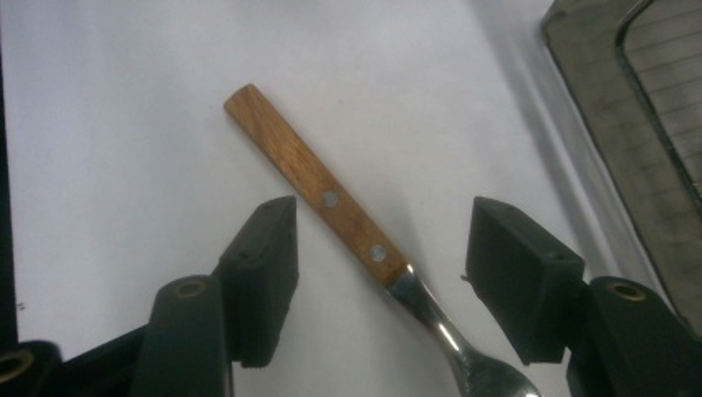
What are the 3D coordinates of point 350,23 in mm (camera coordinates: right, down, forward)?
(0, -80, 165)

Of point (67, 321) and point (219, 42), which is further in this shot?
point (219, 42)

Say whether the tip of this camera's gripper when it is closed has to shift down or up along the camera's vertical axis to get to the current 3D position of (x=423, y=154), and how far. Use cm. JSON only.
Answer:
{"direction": "up", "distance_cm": 2.5}

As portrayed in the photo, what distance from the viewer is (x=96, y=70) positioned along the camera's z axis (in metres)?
0.160

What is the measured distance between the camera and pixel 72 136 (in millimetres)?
154

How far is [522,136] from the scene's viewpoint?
0.153 metres

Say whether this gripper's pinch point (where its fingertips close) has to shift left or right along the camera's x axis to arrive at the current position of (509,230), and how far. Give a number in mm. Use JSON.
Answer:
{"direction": "right", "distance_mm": 26}

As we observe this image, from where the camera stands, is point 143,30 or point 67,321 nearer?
point 67,321

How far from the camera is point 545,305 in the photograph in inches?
2.73

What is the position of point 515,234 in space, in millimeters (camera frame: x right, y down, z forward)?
(36, 8, 78)

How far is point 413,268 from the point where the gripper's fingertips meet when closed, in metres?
0.039

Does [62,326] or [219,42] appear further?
[219,42]

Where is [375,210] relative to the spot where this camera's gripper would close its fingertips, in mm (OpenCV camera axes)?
(1, -2, 34)

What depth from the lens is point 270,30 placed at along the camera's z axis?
0.165 m

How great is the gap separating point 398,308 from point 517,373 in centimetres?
4.9

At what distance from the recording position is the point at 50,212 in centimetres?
14.7

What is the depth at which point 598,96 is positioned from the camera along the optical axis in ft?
0.458

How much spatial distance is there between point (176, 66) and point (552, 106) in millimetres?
167

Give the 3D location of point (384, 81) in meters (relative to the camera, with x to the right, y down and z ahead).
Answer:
(0.015, -0.052, 0.159)

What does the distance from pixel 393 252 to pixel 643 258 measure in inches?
3.95

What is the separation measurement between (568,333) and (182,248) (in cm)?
13.2

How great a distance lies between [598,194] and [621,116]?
3.2 centimetres

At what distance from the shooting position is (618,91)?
0.427ft

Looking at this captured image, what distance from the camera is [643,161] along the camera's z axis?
0.422 feet

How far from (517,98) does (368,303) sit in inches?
4.27
